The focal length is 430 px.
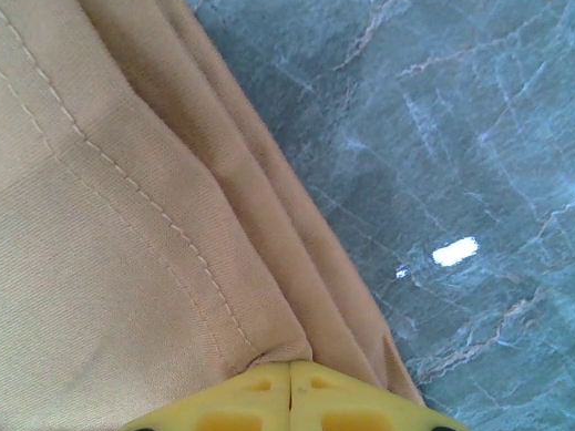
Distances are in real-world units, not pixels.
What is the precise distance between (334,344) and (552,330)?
1.98 inches

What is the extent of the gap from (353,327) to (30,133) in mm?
69

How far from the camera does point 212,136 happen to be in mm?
74

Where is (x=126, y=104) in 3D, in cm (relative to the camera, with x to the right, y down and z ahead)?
(-2.6, -1.8, 7.0)

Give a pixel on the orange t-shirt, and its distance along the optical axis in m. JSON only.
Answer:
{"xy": [65, 177], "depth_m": 0.074}

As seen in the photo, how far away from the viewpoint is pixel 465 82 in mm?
78

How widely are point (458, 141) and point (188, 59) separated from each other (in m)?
0.05

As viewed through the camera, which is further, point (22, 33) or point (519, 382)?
point (519, 382)

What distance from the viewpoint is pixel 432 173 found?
8.3cm

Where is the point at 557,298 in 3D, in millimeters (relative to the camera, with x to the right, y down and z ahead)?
(58, 18, 92)

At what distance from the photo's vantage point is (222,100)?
7.5cm

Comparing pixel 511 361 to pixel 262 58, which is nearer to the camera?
pixel 262 58

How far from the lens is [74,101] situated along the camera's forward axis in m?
0.07

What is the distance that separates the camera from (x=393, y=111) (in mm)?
79

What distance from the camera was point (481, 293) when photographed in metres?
0.09

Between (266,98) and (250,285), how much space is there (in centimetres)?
3.4

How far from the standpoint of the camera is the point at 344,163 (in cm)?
8.2

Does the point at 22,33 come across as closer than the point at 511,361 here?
Yes
